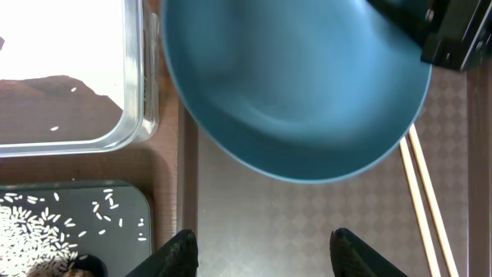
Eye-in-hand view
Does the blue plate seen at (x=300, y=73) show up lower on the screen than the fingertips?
No.
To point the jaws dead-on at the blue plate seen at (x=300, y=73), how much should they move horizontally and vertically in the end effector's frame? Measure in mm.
It's 33 millimeters to the right and 26 millimeters up in the gripper's frame.
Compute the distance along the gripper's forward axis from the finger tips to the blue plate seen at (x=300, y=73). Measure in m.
About 0.179 meters.
